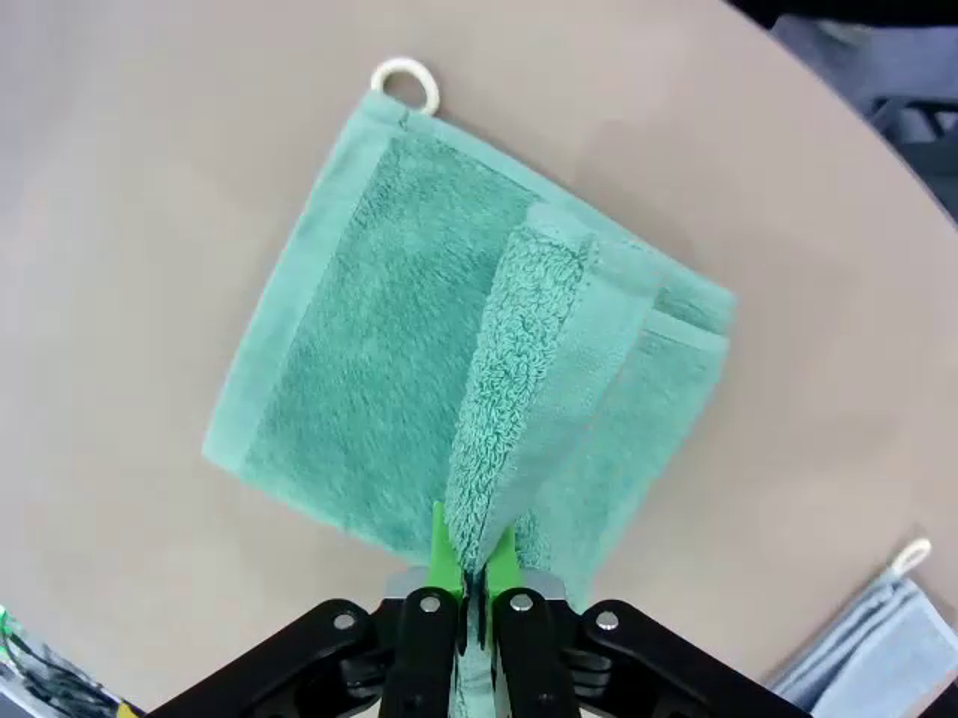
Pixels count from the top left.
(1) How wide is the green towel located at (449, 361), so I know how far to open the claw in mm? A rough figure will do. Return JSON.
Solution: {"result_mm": 186}
